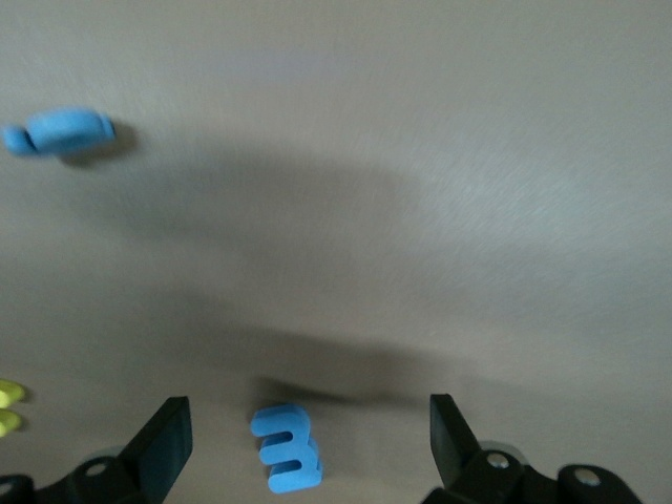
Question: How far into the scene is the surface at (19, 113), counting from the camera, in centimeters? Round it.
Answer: Estimated at 17 centimeters.

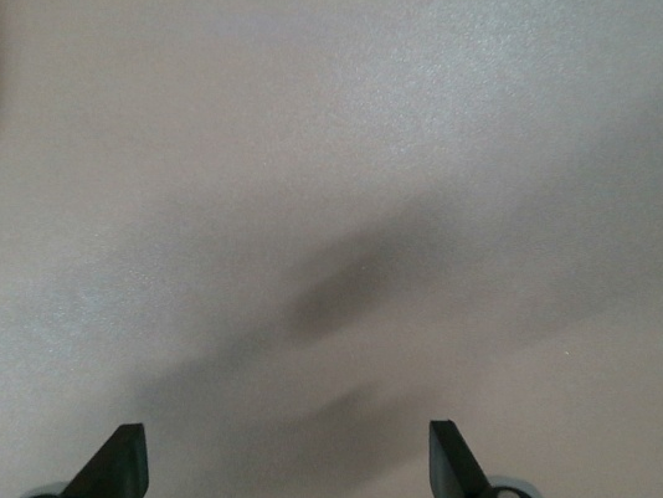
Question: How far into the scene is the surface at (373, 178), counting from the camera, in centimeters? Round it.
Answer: Estimated at 20 centimeters.

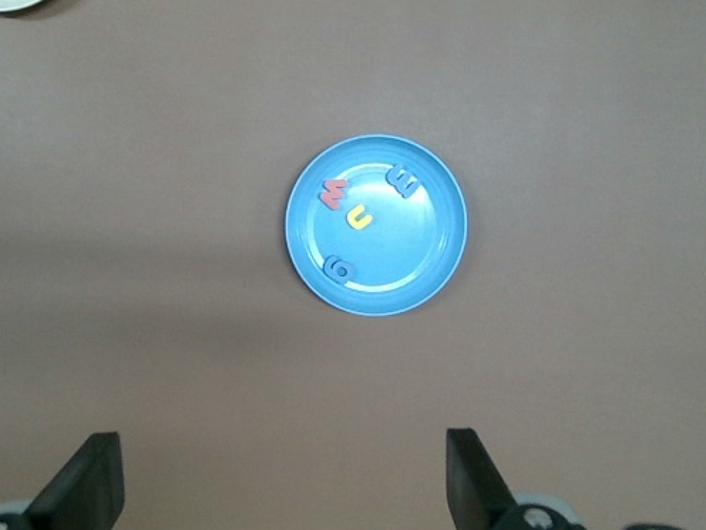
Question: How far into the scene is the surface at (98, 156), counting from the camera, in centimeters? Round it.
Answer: Estimated at 60 centimeters.

